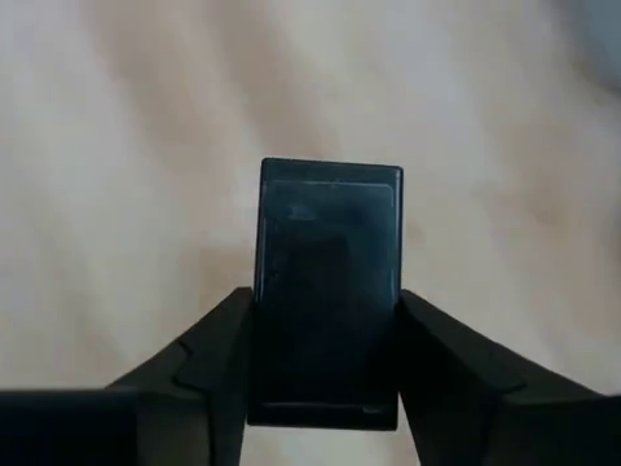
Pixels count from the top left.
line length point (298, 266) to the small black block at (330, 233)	1.0 cm
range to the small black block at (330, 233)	9.4 cm
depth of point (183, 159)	17.6 cm
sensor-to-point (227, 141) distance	18.4 cm
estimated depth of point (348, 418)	9.1 cm
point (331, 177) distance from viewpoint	9.6 cm
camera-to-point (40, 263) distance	15.2 cm
